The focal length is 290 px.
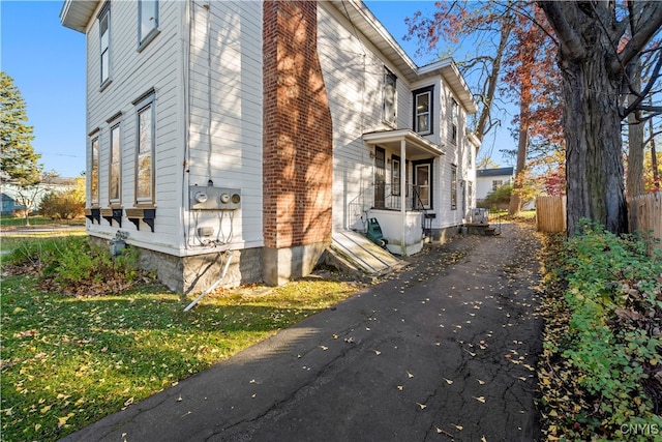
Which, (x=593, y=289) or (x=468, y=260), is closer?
(x=593, y=289)

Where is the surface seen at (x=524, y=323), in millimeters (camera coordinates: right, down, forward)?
(2878, 1520, 4324)

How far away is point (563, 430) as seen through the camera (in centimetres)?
223

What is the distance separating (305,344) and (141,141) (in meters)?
5.91

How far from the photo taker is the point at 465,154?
17.4m

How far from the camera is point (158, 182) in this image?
586cm

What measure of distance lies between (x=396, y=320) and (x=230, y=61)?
5869 mm

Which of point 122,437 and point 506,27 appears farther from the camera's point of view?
point 506,27

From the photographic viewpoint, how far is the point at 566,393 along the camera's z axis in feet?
8.75

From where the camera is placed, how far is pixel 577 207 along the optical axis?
6.23 m

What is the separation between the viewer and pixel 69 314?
4547 mm

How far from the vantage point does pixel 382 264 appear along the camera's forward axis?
7.58 m

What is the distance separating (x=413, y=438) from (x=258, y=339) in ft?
7.42

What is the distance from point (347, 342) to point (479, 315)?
234 cm

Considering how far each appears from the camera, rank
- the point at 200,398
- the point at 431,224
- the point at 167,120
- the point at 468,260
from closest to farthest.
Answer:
the point at 200,398
the point at 167,120
the point at 468,260
the point at 431,224

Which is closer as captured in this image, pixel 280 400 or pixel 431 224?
pixel 280 400

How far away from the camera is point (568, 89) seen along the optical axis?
628cm

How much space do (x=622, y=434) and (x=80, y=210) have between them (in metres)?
30.6

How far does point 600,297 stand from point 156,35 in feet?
27.4

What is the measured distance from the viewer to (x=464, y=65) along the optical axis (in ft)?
65.1

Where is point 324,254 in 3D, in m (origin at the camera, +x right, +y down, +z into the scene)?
(-0.18, 0.86, 7.59)

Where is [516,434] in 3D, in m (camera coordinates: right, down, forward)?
(1.42, 1.62, 2.22)

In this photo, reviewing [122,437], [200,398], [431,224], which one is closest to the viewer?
[122,437]
